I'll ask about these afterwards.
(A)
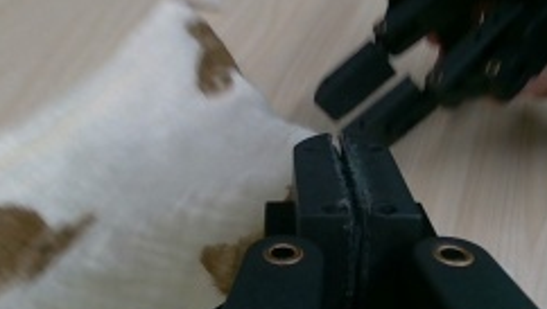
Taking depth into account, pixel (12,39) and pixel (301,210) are 11in apart.
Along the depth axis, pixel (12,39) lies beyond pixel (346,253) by 9in.
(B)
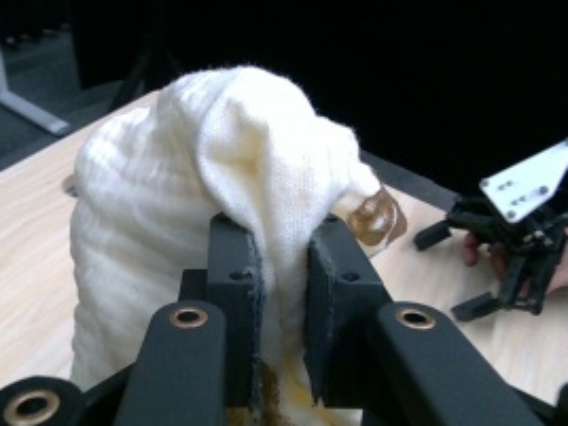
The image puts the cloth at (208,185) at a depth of 4in.
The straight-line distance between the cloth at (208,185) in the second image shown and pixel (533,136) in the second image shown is 35in.
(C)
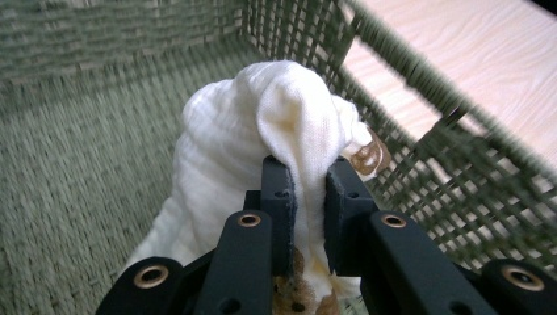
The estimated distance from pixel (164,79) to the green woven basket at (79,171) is 4in.
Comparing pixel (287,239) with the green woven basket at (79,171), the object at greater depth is the green woven basket at (79,171).
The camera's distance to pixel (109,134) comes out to 9in.
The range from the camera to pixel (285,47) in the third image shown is 11in.
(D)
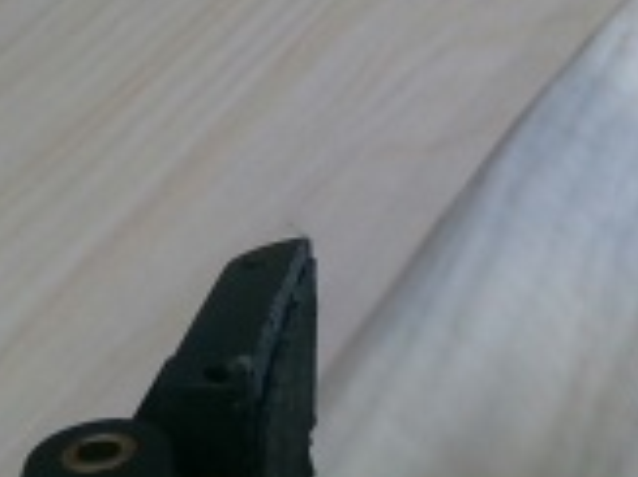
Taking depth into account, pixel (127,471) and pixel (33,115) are 6in apart.
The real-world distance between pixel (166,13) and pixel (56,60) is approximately 1in.
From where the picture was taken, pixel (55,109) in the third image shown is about 9in away.
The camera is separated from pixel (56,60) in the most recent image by 9in.
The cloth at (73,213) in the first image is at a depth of 9in.
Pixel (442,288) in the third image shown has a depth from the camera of 2in.
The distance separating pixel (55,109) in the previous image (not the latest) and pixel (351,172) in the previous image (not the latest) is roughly 10in.
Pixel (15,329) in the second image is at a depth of 14in.
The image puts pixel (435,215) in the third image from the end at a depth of 24in.
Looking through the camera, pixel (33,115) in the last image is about 8in away.
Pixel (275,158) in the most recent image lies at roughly 8in from the camera.
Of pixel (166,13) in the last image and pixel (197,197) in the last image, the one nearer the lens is pixel (197,197) in the last image.
